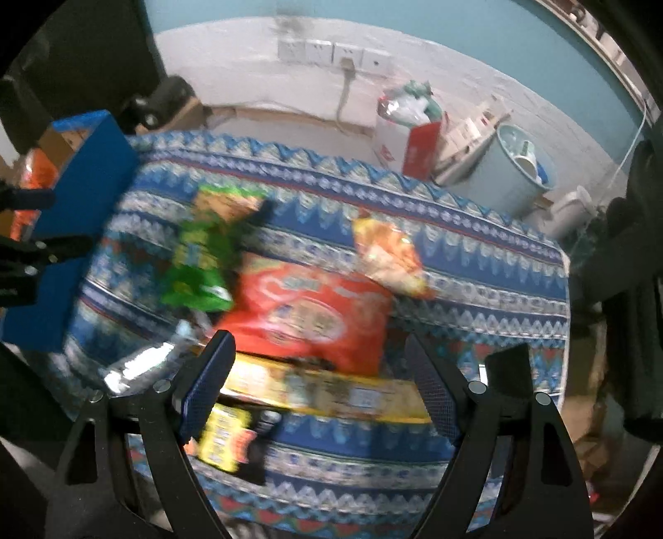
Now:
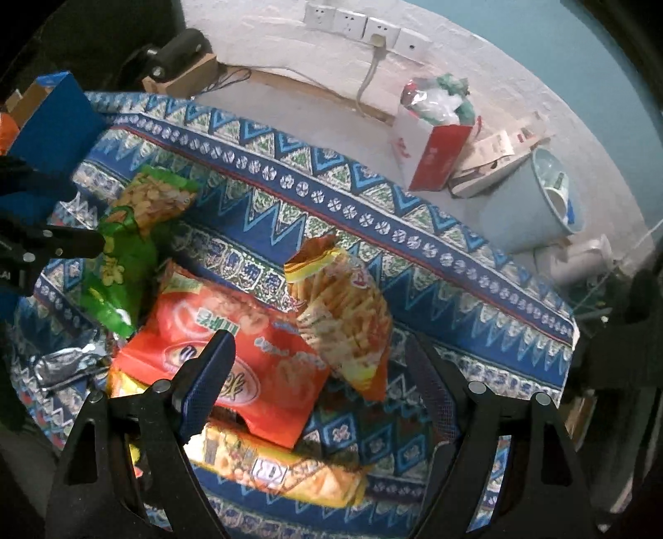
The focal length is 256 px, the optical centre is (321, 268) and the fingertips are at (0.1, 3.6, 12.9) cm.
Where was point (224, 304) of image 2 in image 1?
[304, 270]
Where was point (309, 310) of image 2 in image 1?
[371, 251]
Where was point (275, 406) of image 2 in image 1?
[358, 336]
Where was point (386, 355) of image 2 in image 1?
[426, 279]
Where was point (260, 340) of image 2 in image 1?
[337, 288]
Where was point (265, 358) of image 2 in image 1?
[344, 300]
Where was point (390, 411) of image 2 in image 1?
[438, 335]
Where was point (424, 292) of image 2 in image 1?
[436, 241]
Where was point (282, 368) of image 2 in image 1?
[357, 306]
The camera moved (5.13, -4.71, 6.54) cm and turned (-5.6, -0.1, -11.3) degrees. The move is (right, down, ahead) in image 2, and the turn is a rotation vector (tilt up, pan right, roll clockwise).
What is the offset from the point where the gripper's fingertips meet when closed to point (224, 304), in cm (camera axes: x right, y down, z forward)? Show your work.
Same point in image 1: (304, 270)
Lens distortion: small
With the camera's turn undone = (304, 270) rotated by (5.6, 0.1, 11.3) degrees = (307, 242)
Shift in x = 307 - 224 = 83 px
Pixels from centre = 307 - 321 = -14 px
Depth = (focal length * move right - pixels from centre * move ahead) / shift = (256 * 5.13 - (-14) * 6.54) / 83 = (1313.28 - (-91.56)) / 83 = 1404.84 / 83 = 16.9 cm
Right of the camera: about -6.7 cm
Down from the camera: about 2.6 cm
Offset = (right, down, depth) - fingertips = (-6.7, 2.6, 16.9) - (0.1, 3.6, 12.9) = (-6.8, -1.0, 4.0) cm
Between the fingers? no
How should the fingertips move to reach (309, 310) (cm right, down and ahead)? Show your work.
Same point in image 1: (371, 251)
Lens distortion: small
With the camera's turn undone = (371, 251) rotated by (5.6, 0.1, 11.3) degrees = (377, 236)
Shift in y = 236 - 310 = -74 px
Pixels from centre = 236 - 268 = -32 px
Depth = (focal length * move down - pixels from centre * move ahead) / shift = (256 * (-4.71) - (-32) * 6.54) / (-74) = (-1205.76 - (-209.28)) / (-74) = -996.48 / (-74) = 13.5 cm
Right of the camera = (x - centre x) * depth / focal length = (309 - 321) * 13.5 / 256 = -0.6 cm
Down from the camera = (y - centre y) * depth / focal length = (310 - 268) * 13.5 / 256 = 2.2 cm
Offset = (right, down, depth) - fingertips = (-0.6, 2.2, 13.5) - (0.1, 3.6, 12.9) = (-0.7, -1.4, 0.6) cm
Between the fingers? maybe
